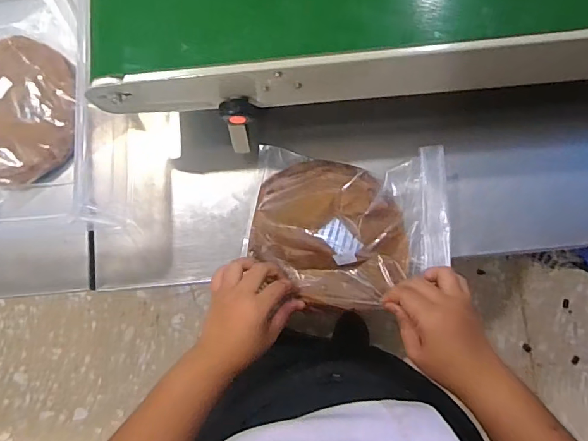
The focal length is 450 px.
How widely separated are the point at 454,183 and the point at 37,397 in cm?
128.9

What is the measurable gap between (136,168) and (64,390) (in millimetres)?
1006

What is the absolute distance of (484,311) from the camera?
125.7 centimetres

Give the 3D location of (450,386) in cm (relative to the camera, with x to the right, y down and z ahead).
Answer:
(13.6, 14.4, 39.1)

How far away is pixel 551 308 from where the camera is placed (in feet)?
4.011

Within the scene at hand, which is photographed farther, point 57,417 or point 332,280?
point 57,417

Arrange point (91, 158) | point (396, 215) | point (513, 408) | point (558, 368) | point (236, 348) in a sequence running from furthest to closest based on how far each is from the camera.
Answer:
1. point (558, 368)
2. point (91, 158)
3. point (396, 215)
4. point (236, 348)
5. point (513, 408)

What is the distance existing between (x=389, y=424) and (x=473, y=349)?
0.413ft

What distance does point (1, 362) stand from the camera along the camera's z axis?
1.284 m

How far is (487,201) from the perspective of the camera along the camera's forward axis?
1.701 ft

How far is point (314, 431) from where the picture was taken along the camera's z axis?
314mm

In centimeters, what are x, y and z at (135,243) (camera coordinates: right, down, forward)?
(-18.9, 2.7, 53.8)

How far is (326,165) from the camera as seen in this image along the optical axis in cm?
51.4

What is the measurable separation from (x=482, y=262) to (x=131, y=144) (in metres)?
1.034

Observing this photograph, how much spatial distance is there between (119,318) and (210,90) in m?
1.006

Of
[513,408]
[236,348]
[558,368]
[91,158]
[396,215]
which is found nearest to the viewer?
[513,408]

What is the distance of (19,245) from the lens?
1.812 feet

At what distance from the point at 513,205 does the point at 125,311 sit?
3.552 ft

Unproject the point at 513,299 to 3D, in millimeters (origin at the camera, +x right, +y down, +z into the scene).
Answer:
(600, 217, 1235)

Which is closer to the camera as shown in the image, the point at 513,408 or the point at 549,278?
the point at 513,408

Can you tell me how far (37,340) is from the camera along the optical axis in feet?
4.219

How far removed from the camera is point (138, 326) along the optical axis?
4.167ft
